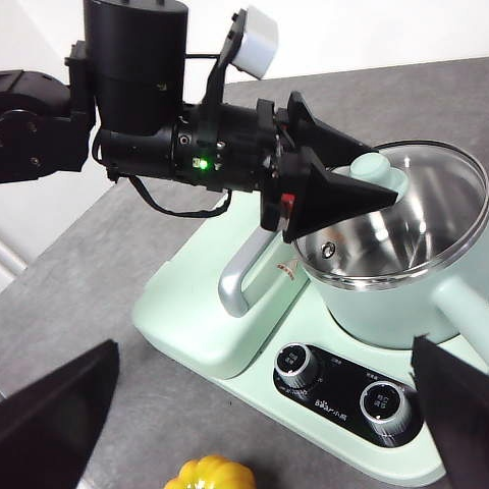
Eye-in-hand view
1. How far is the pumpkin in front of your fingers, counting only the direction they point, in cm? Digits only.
17.7
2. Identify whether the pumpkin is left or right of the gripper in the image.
left
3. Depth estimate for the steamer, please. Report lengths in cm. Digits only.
31.5
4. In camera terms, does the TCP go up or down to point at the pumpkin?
down
